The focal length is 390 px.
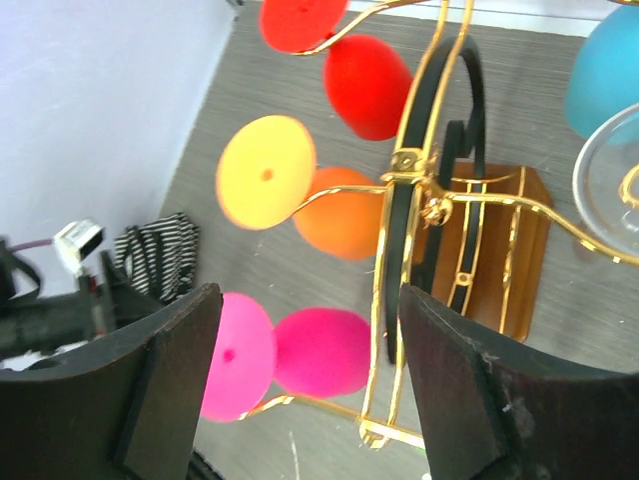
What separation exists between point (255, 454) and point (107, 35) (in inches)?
26.04

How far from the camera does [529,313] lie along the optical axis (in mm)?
402

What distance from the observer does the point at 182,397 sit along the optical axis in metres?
0.108

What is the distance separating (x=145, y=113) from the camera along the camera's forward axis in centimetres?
69.1

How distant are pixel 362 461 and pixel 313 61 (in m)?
0.558

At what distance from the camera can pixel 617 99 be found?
26.2 centimetres

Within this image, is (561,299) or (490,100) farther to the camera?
(490,100)

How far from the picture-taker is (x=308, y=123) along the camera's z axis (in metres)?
0.583

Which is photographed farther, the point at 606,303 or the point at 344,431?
the point at 344,431

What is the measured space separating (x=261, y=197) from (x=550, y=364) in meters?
0.206

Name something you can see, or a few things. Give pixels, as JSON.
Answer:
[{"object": "orange glass", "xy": [344, 212]}, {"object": "rack", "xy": [431, 200]}, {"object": "pink glass", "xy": [321, 350]}]

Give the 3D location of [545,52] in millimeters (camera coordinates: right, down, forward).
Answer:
(260, -215, 435)

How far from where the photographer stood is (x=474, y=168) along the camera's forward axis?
41.0 centimetres

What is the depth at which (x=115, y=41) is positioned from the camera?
1.992ft

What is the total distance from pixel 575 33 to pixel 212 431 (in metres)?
0.699

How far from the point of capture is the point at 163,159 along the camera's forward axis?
0.756 m

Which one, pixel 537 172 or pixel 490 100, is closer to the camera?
pixel 537 172

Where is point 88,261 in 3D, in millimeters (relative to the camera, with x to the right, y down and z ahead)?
(-251, 19, 433)
